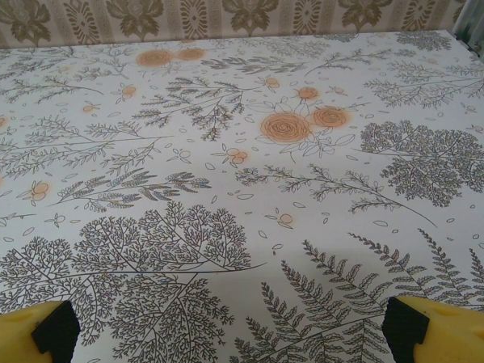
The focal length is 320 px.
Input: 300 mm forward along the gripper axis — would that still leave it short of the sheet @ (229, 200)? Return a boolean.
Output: false
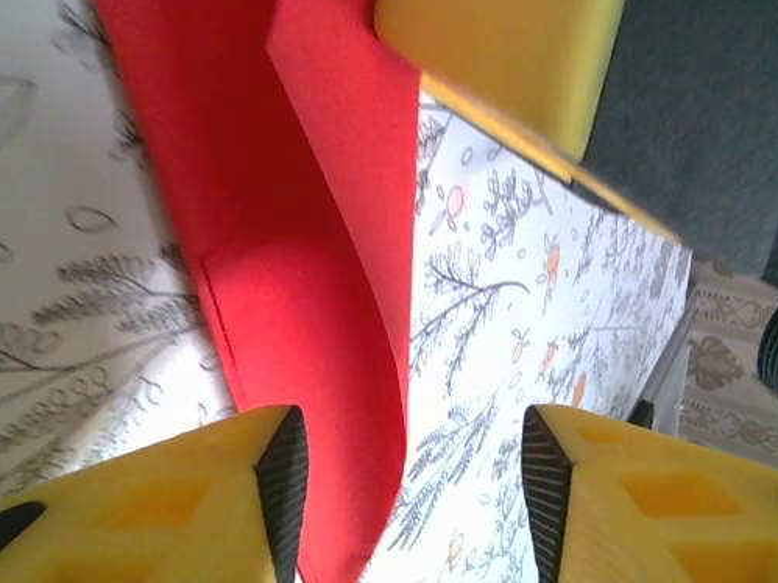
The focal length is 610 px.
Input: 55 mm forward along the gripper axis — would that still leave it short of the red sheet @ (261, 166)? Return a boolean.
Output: false
